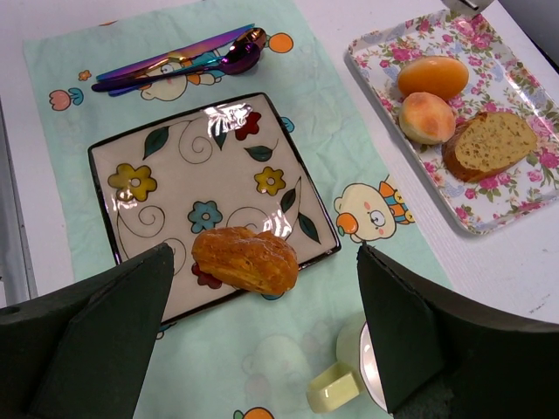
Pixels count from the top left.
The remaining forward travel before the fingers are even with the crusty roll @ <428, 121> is 24 centimetres.
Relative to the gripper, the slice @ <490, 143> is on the right.
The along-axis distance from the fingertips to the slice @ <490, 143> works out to 23 centimetres.
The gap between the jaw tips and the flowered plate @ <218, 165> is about 25 centimetres.
